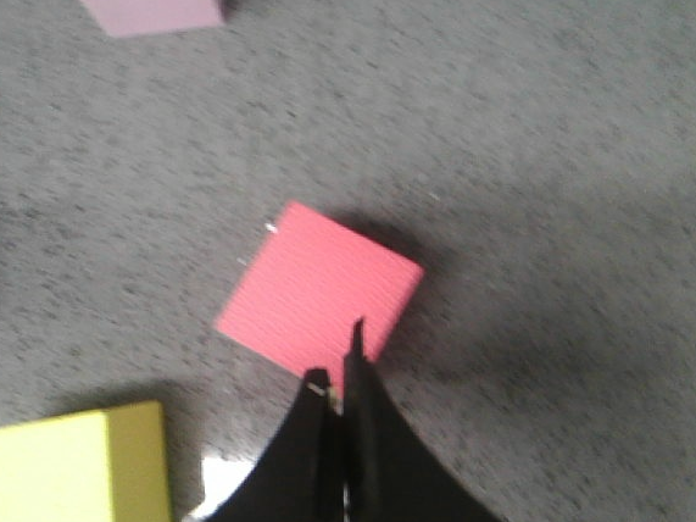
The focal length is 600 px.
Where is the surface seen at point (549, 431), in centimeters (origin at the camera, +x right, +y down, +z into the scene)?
(9.2, 7.8, 28.2)

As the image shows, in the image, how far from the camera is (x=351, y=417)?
9.6 cm

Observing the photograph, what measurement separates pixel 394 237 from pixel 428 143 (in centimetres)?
5.3

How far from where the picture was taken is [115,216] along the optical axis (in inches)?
12.06

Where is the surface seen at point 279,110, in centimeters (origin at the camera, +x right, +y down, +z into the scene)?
(-3.6, -7.9, 31.4)

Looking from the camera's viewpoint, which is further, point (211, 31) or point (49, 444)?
point (211, 31)

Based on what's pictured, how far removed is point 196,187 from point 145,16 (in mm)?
93

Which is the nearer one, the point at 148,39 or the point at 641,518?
the point at 641,518

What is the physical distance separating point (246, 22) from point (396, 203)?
130mm

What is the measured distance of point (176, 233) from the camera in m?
0.304

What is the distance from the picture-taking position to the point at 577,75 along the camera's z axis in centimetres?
31.3

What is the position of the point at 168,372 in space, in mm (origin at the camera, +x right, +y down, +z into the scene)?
(-87, 54, 290)

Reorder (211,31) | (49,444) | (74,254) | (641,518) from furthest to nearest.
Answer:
1. (211,31)
2. (74,254)
3. (641,518)
4. (49,444)

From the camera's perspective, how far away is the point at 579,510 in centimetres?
27.6

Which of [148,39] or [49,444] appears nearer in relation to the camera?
[49,444]

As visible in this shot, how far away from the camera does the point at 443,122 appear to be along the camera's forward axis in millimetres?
311

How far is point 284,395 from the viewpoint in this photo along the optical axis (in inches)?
11.34

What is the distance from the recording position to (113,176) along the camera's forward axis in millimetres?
311

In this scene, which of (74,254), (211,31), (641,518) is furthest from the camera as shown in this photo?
(211,31)

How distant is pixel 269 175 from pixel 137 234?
7.4cm

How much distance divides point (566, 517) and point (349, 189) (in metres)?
0.181

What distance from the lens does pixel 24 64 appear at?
1.063 feet

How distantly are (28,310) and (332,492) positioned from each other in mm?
263
